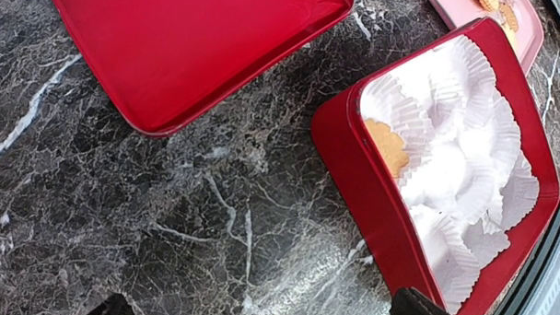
**Which side of the red lid do I nudge, right or left, so it ends up closer to the middle of the image?**
Left.

**Suppose a grasp at the current spot misses the red lid. Seen from the camera, which side of the red lid did the empty grasp land on, left or right?**
Right.

